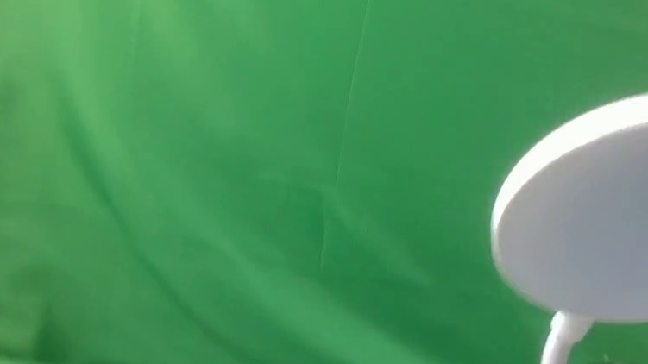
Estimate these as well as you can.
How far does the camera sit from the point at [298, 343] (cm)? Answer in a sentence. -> Looking through the camera, the point at [298, 343] is about 65.3 centimeters away.
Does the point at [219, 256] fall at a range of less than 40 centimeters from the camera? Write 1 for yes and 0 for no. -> 0
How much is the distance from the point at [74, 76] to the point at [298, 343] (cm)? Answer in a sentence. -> The actual distance between the point at [74, 76] and the point at [298, 343] is close to 28.2 centimeters.
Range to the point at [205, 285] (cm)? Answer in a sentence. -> The distance from the camera to the point at [205, 285] is 64.8 centimeters.
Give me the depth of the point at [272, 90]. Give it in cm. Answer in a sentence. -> Relative to the camera, the point at [272, 90] sits at a depth of 64.0 centimeters.
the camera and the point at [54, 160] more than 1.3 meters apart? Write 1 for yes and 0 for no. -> 0
